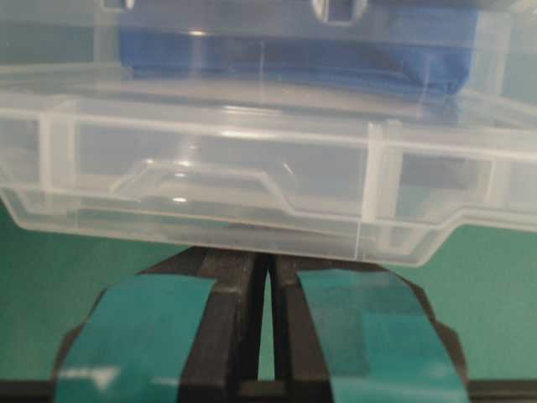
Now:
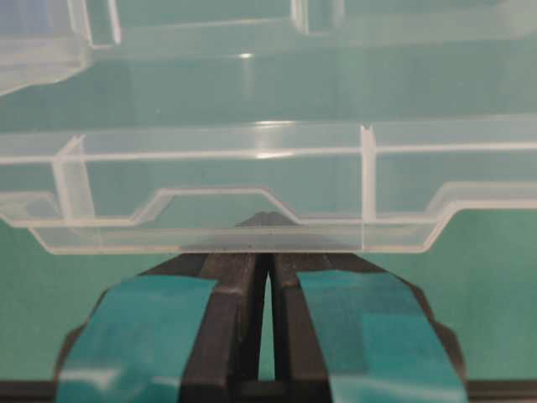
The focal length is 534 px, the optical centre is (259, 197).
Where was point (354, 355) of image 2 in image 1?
on the gripper
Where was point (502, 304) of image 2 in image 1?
out of view
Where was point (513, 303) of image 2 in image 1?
out of view
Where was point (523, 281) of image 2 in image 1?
out of view
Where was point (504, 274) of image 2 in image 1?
out of view
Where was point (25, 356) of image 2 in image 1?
out of view
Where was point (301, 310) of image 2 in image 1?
on the gripper
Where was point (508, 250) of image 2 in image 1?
out of view
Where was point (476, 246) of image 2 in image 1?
out of view
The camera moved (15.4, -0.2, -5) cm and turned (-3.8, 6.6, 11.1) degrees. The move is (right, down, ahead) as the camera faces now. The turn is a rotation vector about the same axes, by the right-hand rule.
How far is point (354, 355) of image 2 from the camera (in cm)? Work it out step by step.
Match in image 1: it moves with the camera, so can't triangulate
Depth by eye ≈ 6.8 cm
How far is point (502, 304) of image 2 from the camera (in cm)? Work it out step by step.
Match in image 1: out of view, so can't triangulate
Depth by eye ≈ 36.4 cm
